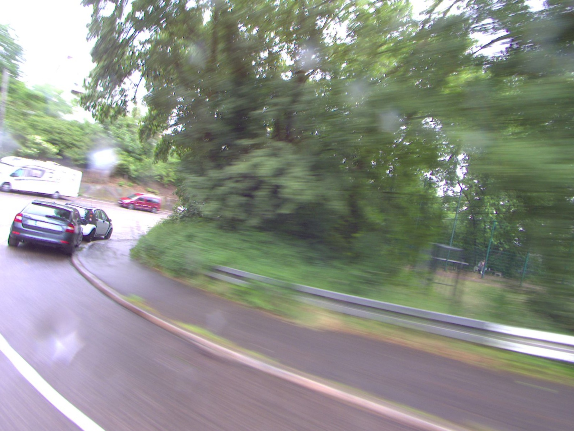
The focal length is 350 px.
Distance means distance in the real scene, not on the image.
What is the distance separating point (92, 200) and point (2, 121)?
1021cm

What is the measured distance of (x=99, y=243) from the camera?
14.5 meters

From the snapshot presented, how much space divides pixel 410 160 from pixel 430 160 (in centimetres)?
55

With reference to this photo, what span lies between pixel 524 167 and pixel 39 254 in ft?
37.6

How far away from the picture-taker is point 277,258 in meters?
7.98

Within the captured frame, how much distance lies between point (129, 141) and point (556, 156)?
146 ft

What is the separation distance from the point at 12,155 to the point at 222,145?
33.5 metres

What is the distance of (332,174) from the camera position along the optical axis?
9.08 m

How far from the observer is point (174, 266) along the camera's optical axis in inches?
338

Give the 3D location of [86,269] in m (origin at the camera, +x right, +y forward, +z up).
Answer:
(-4.90, 8.36, -1.27)

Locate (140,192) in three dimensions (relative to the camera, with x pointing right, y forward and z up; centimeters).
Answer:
(-1834, 4346, 271)

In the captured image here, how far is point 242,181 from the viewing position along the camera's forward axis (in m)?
9.08

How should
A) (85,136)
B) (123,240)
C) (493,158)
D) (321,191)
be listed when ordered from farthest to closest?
(85,136) > (123,240) > (321,191) > (493,158)

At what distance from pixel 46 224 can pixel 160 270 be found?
376cm

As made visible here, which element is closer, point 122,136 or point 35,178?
point 35,178

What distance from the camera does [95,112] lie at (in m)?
13.3

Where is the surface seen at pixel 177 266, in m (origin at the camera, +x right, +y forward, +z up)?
(-2.68, 8.45, -1.19)

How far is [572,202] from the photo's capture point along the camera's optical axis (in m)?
5.86

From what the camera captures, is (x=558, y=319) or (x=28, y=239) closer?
(x=558, y=319)

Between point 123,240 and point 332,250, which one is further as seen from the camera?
point 123,240

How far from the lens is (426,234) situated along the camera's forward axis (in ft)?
31.3

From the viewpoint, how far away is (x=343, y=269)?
8.59 m

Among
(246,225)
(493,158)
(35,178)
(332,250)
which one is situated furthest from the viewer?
(35,178)
